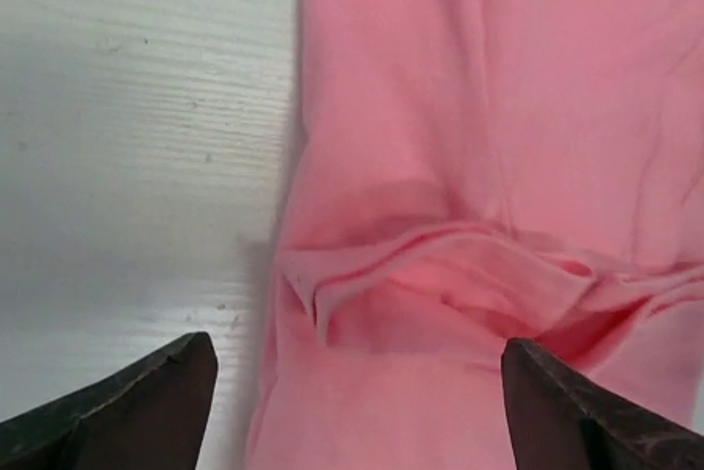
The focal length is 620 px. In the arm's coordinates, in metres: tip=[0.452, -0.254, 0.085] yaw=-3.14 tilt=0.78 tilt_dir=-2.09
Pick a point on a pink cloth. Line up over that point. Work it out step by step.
Pink cloth: at (555, 89)
Where the gripper would land: (273, 288)
Gap right in the picture ~ 0.113 m
Gap up in the picture ~ 0.069 m
Picture right, in the arm's axes = (cos(yaw), sin(yaw)) = (cos(-3.14), sin(-3.14)) = (-1.000, -0.002)
Picture up, in the arm's axes = (-sin(yaw), cos(yaw)) = (0.002, -1.000)
Move = gap right * picture right + gap up * picture up = 0.113 * (-1.000, -0.002) + 0.069 * (0.002, -1.000) = (-0.113, -0.069) m
Target = tip + move = (0.452, -0.254) + (-0.113, -0.069) = (0.339, -0.323) m
Distance to move = sqrt((-0.113)**2 + (-0.069)**2) = 0.132 m
Lined up before the move (within 0.02 m)? 0.132 >= 0.02, so no
